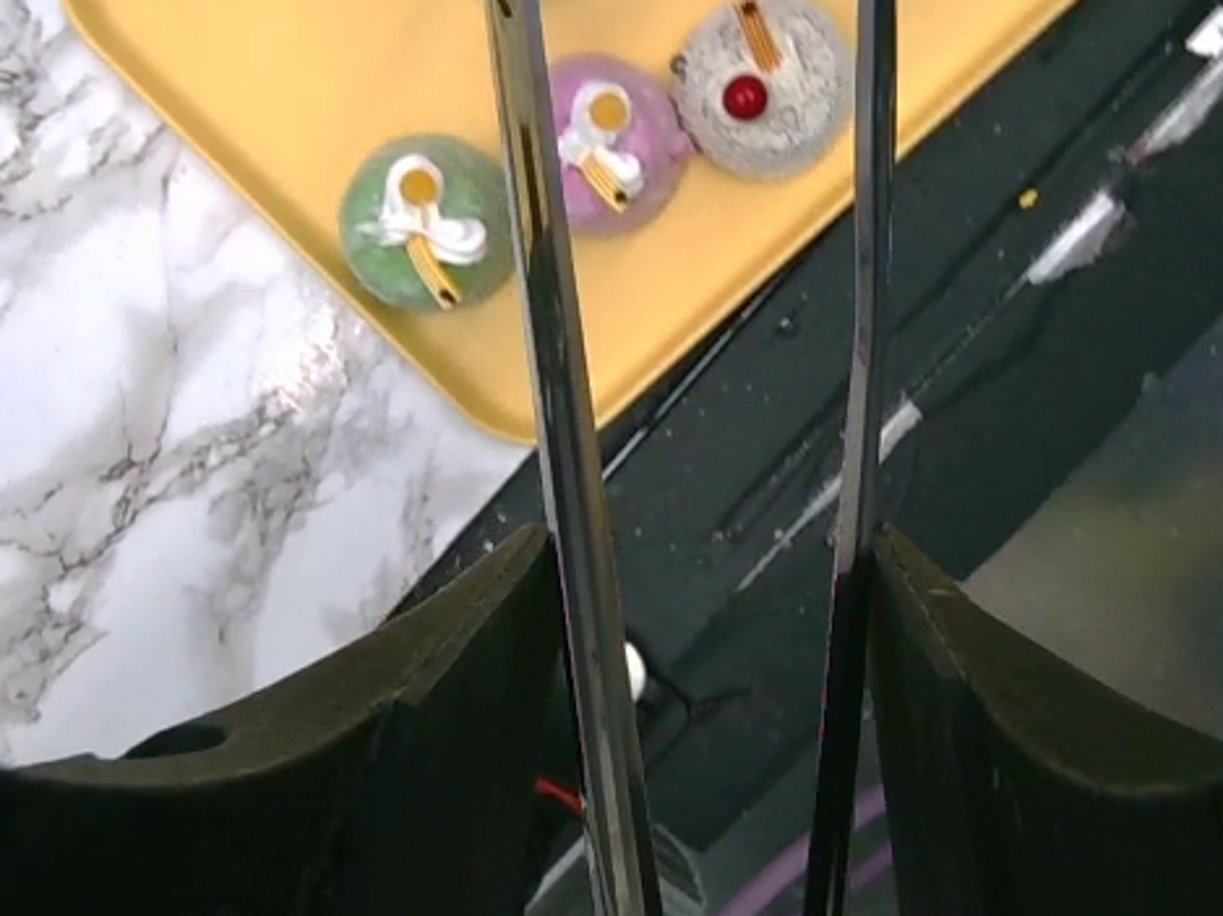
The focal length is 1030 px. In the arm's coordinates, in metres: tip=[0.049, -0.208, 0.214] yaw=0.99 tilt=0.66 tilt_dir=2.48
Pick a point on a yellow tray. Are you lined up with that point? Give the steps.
Yellow tray: pixel (256, 43)
Where the gripper would land, going straight down: (703, 341)
Offset right in the image ≈ -0.138 m
Offset up in the image ≈ 0.097 m
Image right, in the arm's axes = (cos(yaw), sin(yaw)) = (cos(0.99), sin(0.99)) = (0.549, 0.836)
Image up, in the arm's axes = (-sin(yaw), cos(yaw)) = (-0.836, 0.549)
Move = offset right · image right + offset up · image up = -0.138 · (0.549, 0.836) + 0.097 · (-0.836, 0.549) = (-0.157, -0.062) m
Goal = tip + move = (0.049, -0.208) + (-0.157, -0.062) = (-0.108, -0.270) m
Length of the move = √((-0.157)² + (-0.062)²) = 0.169 m
Lined up (within 0.02 m)? 0.169 ≥ 0.02, so no
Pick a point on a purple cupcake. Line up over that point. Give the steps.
Purple cupcake: pixel (608, 147)
Where the gripper would land, going straight down: (703, 341)
Offset right in the image ≈ -0.027 m
Offset up in the image ≈ 0.063 m
Image right, in the arm's axes = (cos(yaw), sin(yaw)) = (cos(0.99), sin(0.99)) = (0.549, 0.836)
Image up, in the arm's axes = (-sin(yaw), cos(yaw)) = (-0.836, 0.549)
Move = offset right · image right + offset up · image up = -0.027 · (0.549, 0.836) + 0.063 · (-0.836, 0.549) = (-0.067, 0.012) m
Goal = tip + move = (0.049, -0.208) + (-0.067, 0.012) = (-0.018, -0.196) m
Length of the move = √((-0.067)² + 0.012²) = 0.068 m
Lined up to begin with (within 0.02 m)? 0.068 ≥ 0.02, so no
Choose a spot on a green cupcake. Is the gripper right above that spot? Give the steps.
Green cupcake: pixel (426, 220)
Where the gripper would land, going straight down: (703, 341)
Offset right in the image ≈ -0.081 m
Offset up in the image ≈ 0.043 m
Image right, in the arm's axes = (cos(yaw), sin(yaw)) = (cos(0.99), sin(0.99)) = (0.549, 0.836)
Image up, in the arm's axes = (-sin(yaw), cos(yaw)) = (-0.836, 0.549)
Move = offset right · image right + offset up · image up = -0.081 · (0.549, 0.836) + 0.043 · (-0.836, 0.549) = (-0.080, -0.044) m
Goal = tip + move = (0.049, -0.208) + (-0.080, -0.044) = (-0.031, -0.252) m
Length of the move = √((-0.080)² + (-0.044)²) = 0.091 m
Lined up (within 0.02 m)? 0.091 ≥ 0.02, so no
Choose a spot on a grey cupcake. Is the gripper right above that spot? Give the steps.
Grey cupcake: pixel (760, 82)
Where the gripper would land, going straight down: (703, 341)
Offset right in the image ≈ 0.017 m
Offset up in the image ≈ 0.082 m
Image right, in the arm's axes = (cos(yaw), sin(yaw)) = (cos(0.99), sin(0.99)) = (0.549, 0.836)
Image up, in the arm's axes = (-sin(yaw), cos(yaw)) = (-0.836, 0.549)
Move = offset right · image right + offset up · image up = 0.017 · (0.549, 0.836) + 0.082 · (-0.836, 0.549) = (-0.059, 0.059) m
Goal = tip + move = (0.049, -0.208) + (-0.059, 0.059) = (-0.010, -0.149) m
Length of the move = √((-0.059)² + 0.059²) = 0.083 m
Lined up (within 0.02 m)? 0.083 ≥ 0.02, so no
